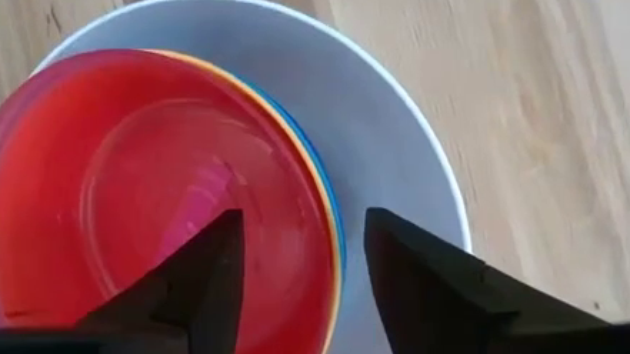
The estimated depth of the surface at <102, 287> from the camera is 165 mm.
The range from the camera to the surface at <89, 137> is 145 mm.
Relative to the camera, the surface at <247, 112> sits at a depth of 124 mm.
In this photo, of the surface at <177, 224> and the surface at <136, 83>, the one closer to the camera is the surface at <136, 83>.
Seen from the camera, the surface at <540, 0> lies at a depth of 170 mm.
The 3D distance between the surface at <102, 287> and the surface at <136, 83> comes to 80 mm.
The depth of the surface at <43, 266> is 152 mm.
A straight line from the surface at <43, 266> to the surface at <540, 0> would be 197 mm long.
